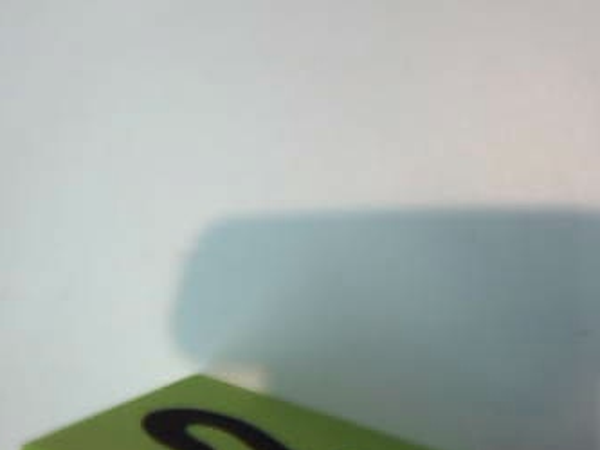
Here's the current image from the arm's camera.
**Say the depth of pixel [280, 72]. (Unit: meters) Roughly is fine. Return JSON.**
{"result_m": 0.13}

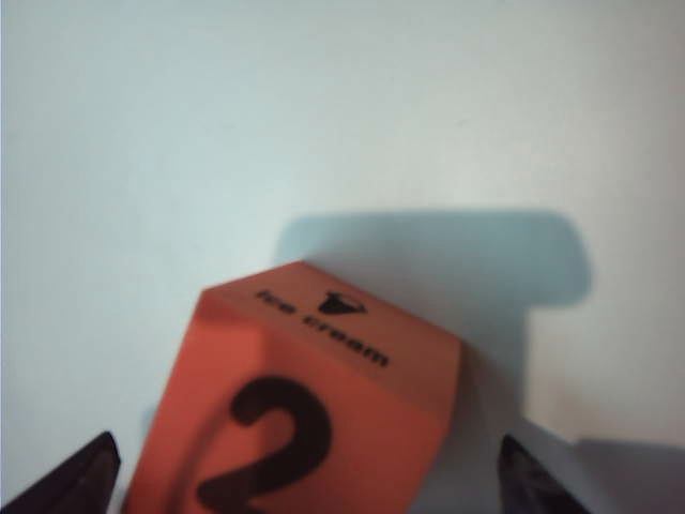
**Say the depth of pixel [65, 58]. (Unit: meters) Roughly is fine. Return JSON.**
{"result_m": 0.16}

